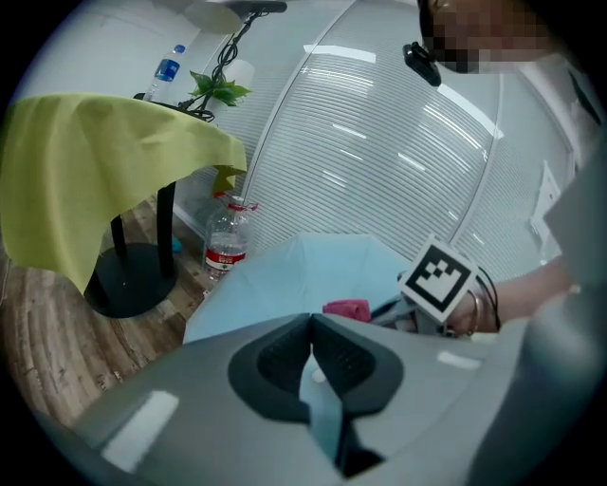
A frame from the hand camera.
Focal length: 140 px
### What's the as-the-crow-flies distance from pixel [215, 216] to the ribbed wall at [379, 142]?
Approximately 34.4 in.

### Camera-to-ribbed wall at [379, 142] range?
Maybe 21.3 in.

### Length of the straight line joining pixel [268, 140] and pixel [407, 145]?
Close to 28.3 in.

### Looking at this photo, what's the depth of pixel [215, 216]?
Maybe 25.8 in.

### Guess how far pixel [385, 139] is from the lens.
20.7 in, roughly.

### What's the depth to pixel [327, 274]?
Somewhere near 13.5 in.

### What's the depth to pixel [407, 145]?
It's about 19.8 in away.

